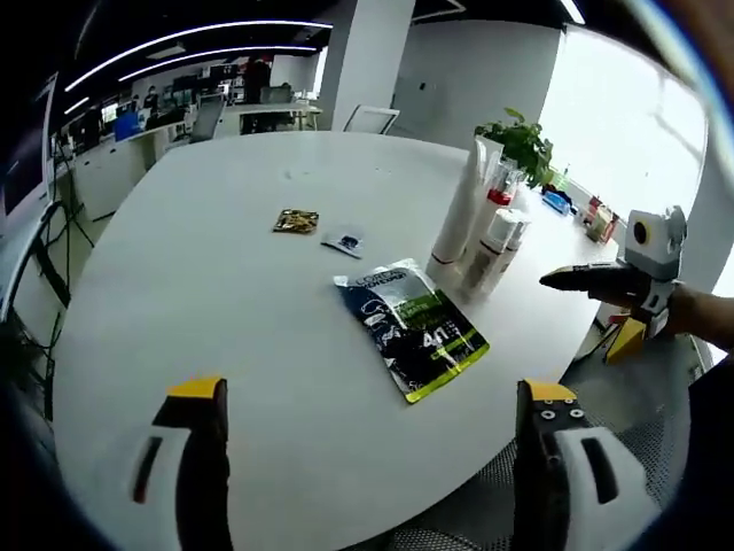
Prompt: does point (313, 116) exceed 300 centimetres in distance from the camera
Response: Nope.

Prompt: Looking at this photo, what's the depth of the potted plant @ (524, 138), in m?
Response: 0.692 metres.

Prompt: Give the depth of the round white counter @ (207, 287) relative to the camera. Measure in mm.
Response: 231 millimetres.

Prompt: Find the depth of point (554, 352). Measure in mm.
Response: 249 millimetres.

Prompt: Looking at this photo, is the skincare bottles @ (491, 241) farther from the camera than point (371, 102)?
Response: Nope.

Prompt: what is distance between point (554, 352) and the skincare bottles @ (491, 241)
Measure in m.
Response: 0.188 metres.

